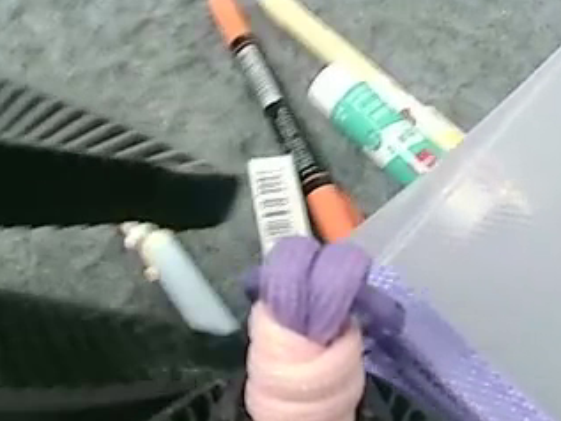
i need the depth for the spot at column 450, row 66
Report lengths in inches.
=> 13.0
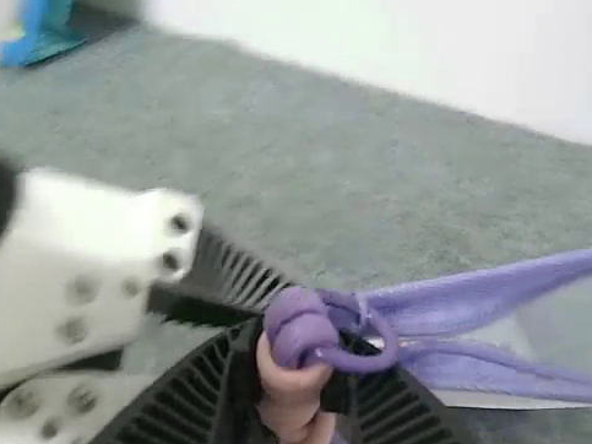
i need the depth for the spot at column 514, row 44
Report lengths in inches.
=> 18.8
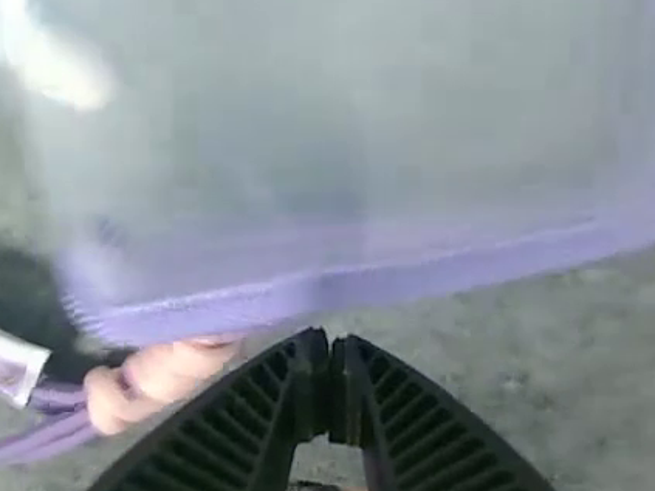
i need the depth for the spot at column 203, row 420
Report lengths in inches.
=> 4.1
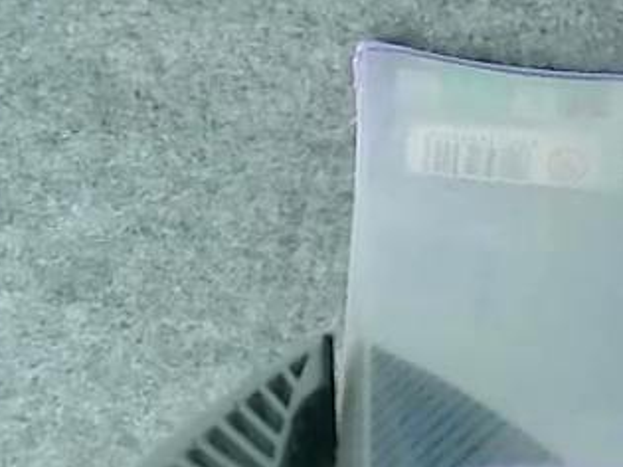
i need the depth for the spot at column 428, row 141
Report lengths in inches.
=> 8.2
